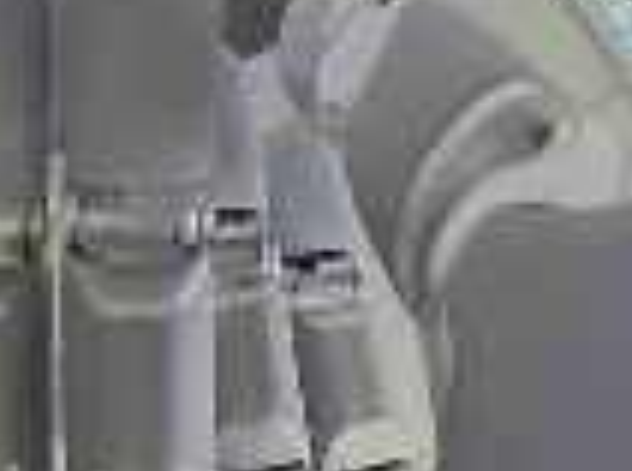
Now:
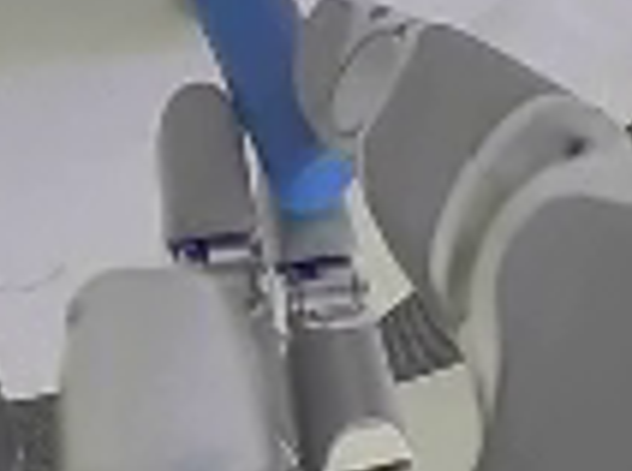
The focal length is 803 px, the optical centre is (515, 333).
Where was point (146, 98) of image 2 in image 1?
out of view
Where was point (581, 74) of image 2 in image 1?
out of view
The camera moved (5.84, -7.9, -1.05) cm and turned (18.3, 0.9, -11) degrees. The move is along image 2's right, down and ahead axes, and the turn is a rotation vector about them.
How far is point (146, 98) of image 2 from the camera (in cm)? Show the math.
In image 1: out of view, so can't triangulate
Estimated depth ≈ 15.8 cm
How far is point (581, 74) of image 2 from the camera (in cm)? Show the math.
In image 1: out of view, so can't triangulate
Estimated depth ≈ 26.6 cm
